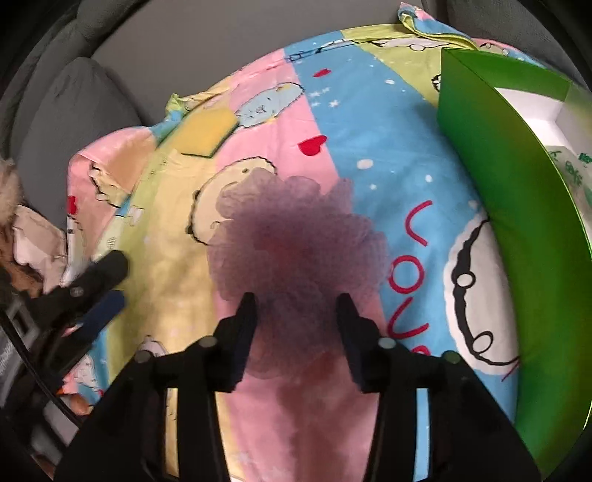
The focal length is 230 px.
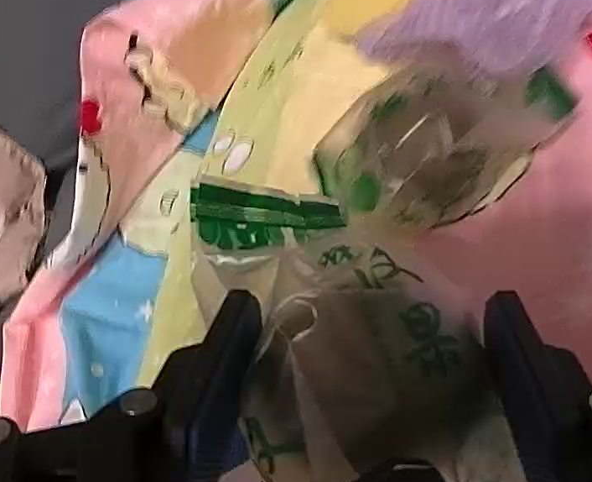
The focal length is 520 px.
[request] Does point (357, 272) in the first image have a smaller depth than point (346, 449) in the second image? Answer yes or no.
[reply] No.
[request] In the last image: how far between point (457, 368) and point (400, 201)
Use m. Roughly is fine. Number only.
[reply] 0.09
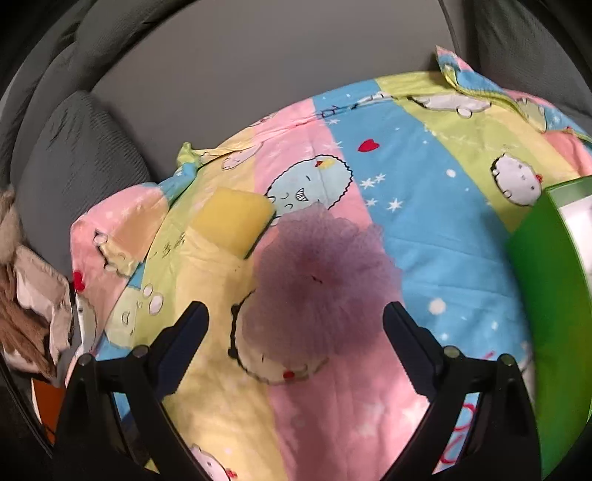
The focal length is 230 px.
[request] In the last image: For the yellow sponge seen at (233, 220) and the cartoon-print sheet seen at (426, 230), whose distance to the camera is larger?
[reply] yellow sponge
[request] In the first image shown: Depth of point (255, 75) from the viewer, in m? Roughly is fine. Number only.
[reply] 0.34
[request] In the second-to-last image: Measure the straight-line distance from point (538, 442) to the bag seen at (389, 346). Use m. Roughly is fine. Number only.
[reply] 0.04
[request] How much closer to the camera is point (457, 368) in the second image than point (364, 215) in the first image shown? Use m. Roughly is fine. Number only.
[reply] 0.04
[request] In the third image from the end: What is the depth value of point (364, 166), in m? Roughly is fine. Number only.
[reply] 0.16
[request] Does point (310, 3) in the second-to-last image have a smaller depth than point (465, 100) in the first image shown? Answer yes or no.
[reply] No.
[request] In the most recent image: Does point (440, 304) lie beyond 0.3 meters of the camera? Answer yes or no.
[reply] No.
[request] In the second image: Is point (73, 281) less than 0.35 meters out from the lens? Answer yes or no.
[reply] No.
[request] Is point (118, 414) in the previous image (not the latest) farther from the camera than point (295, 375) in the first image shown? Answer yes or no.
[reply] No.
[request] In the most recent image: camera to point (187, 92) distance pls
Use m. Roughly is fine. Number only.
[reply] 0.33
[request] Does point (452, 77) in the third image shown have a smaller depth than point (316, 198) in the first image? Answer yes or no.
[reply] No.
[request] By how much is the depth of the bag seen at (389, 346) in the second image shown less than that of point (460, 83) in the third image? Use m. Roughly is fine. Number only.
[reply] 0.12
